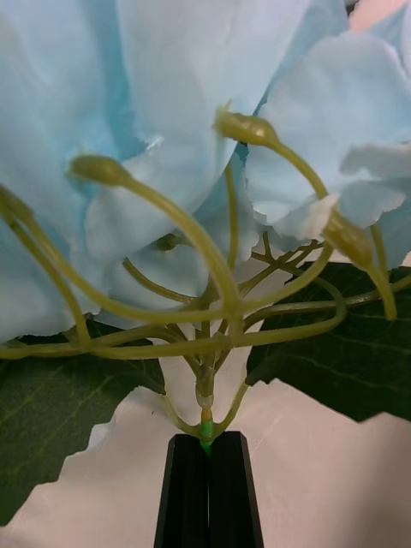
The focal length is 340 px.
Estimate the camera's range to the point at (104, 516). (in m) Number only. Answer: 0.119
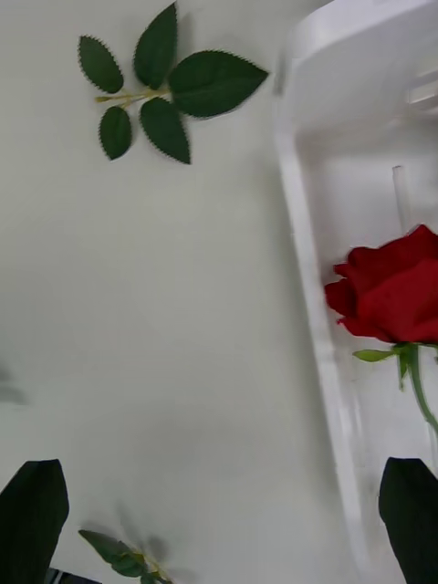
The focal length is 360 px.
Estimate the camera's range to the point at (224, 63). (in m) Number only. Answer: 0.260
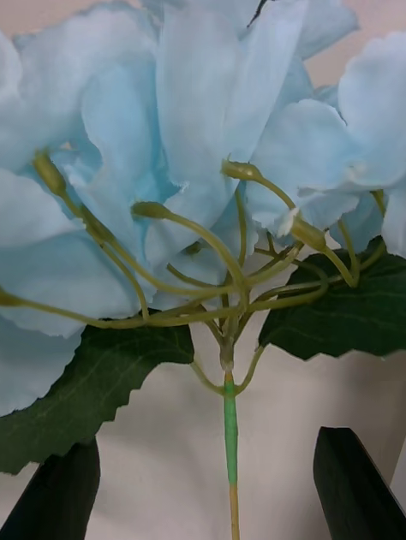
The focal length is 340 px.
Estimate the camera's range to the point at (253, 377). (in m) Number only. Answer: 0.144
